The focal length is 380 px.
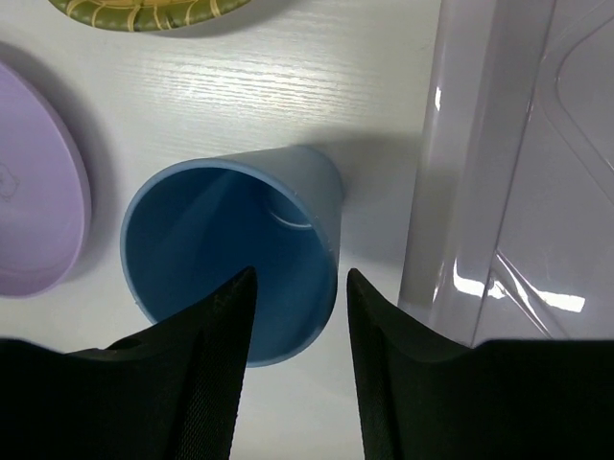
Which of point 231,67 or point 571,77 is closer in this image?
point 571,77

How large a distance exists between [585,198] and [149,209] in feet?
0.779

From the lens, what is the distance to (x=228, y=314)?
10.1 cm

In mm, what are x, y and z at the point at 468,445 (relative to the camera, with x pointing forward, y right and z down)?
(38, 16, 22)

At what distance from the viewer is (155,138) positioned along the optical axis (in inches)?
10.42

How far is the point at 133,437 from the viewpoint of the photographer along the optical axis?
5.7 centimetres

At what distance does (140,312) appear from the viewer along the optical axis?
32.3cm

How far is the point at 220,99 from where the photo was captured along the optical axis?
24.6 centimetres

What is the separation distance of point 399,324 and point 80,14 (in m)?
0.241

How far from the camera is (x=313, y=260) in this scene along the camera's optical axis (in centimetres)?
21.9

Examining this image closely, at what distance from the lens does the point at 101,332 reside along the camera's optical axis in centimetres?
34.0

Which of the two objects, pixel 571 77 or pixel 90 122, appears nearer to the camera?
pixel 571 77

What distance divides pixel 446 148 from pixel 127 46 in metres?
0.227

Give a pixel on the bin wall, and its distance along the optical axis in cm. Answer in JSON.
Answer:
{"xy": [480, 172], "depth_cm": 22.8}

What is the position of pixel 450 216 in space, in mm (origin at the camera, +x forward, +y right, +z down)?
(132, 47, -4)

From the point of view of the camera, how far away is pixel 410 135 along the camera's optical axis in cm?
23.1

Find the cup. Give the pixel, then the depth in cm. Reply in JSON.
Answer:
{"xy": [230, 259], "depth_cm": 20.6}

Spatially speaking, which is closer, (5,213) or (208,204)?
(208,204)

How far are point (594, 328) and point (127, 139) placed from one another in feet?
1.137
